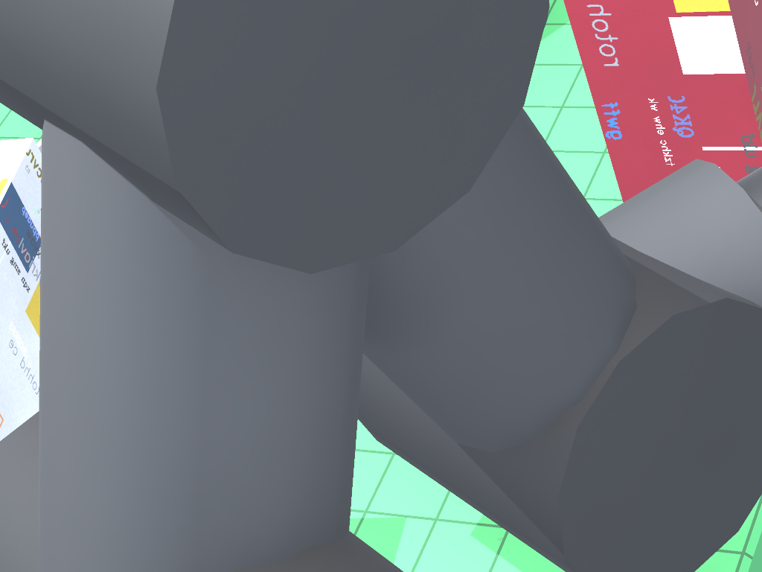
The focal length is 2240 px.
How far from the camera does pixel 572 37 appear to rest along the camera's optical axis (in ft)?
3.050

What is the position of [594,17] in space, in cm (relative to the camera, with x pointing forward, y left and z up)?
(72.9, -7.0, 8.7)

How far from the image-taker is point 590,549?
24.89 inches

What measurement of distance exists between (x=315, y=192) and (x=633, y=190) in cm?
35.6

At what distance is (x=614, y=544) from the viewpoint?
638mm

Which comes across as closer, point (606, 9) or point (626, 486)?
point (626, 486)

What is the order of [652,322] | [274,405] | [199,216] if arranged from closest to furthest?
[199,216]
[274,405]
[652,322]

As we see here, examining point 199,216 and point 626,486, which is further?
point 626,486

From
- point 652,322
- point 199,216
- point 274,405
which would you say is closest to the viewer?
point 199,216

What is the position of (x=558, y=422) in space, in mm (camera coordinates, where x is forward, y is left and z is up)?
(614, -49, -37)

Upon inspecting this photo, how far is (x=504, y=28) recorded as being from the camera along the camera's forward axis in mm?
452

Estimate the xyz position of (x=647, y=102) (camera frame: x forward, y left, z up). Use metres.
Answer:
(0.748, -0.089, 0.061)

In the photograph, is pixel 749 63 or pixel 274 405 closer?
pixel 274 405

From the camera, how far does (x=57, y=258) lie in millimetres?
473

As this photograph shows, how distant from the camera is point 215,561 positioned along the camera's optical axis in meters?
0.485

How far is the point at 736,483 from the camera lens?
26.14 inches

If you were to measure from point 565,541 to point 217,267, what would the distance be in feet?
0.665

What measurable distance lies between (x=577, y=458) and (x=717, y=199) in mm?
96

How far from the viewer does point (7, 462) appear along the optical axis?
53.7cm

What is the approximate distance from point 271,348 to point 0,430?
173mm

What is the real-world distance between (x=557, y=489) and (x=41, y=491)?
0.168 meters

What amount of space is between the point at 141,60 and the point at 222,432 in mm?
97

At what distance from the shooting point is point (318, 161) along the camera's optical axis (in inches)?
17.12
